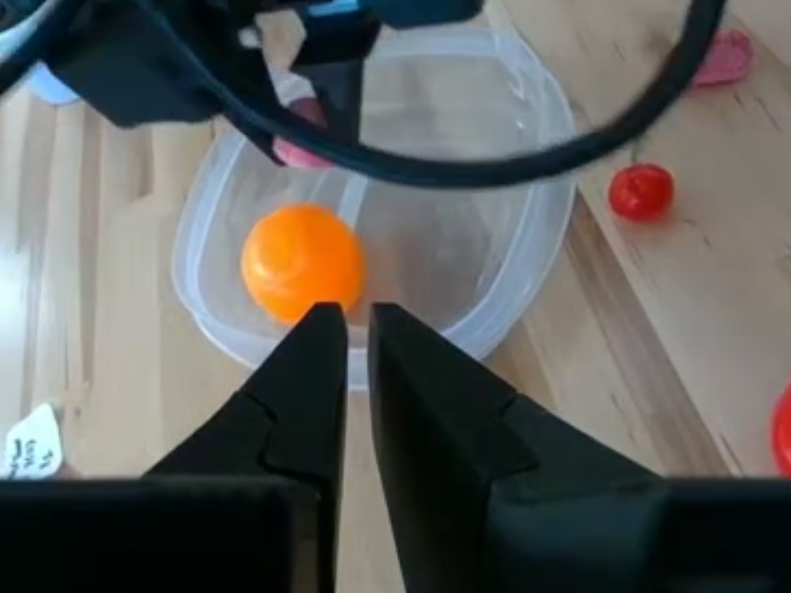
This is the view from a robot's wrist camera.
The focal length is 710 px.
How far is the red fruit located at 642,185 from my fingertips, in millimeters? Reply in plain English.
The straight-line distance between the gripper tips and the red fruit located at 642,185 is 205 millimeters.
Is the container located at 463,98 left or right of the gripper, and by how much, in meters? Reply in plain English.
The side-to-side move that centers the gripper on the container located at 463,98 is 0.070 meters right.
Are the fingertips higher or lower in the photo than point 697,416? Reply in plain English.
The fingertips are higher in the photo.
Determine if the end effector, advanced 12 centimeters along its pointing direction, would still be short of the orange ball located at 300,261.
yep
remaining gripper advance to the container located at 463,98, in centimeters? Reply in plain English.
Along where the gripper points, the separation between its tips and the container located at 463,98 is 25.7 centimeters.
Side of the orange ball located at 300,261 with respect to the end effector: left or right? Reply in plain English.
To reach the orange ball located at 300,261, the hand has to go left.
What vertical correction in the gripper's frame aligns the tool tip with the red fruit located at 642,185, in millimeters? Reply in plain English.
The gripper's vertical error to the red fruit located at 642,185, expressed in its own frame, is 26 millimeters down.
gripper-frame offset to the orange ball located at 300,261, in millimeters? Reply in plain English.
Measured from the fingertips in the gripper's frame, the orange ball located at 300,261 lies 12 millimeters left, 63 millimeters down and 174 millimeters forward.
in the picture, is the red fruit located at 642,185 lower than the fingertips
Nope.
